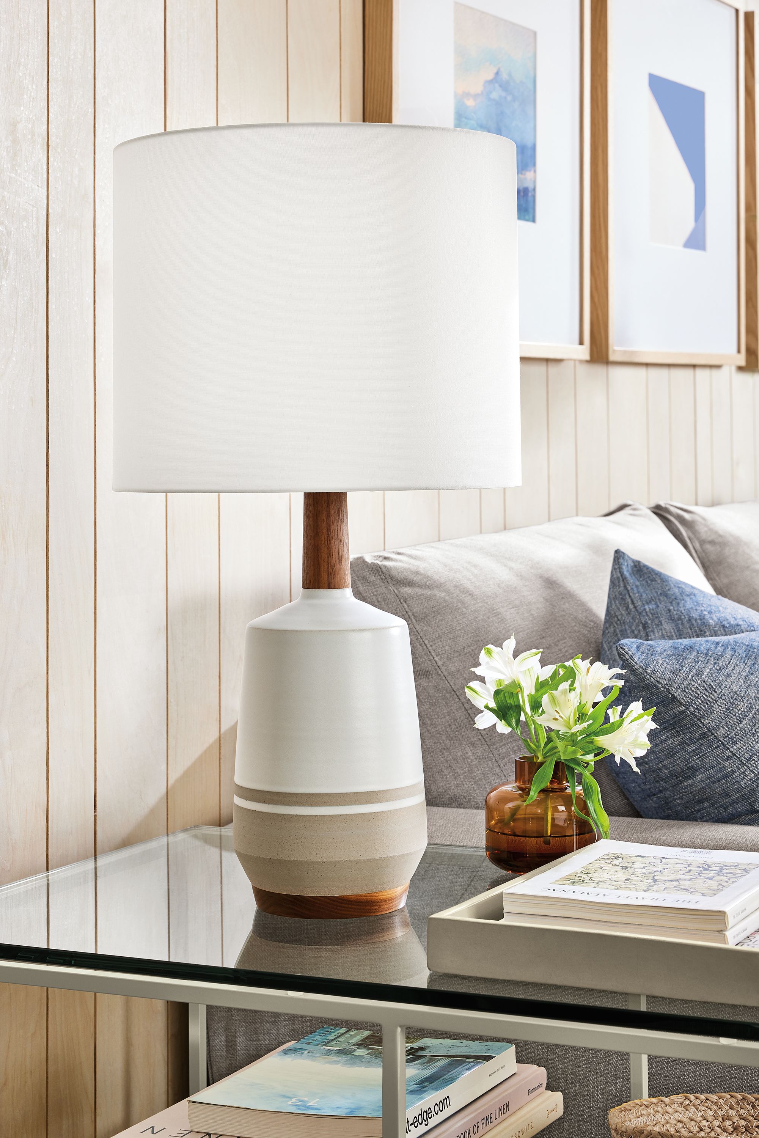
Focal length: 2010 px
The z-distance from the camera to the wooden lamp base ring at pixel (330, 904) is 1.73 m.
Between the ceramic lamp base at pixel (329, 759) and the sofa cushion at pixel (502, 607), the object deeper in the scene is the sofa cushion.
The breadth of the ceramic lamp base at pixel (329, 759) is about 0.16 m.
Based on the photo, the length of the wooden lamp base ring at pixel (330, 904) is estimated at 0.13 m.
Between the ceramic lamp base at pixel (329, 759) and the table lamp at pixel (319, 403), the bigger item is the table lamp.
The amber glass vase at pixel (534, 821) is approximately 0.10 m in width.
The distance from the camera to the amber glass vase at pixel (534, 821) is 1.80 m.
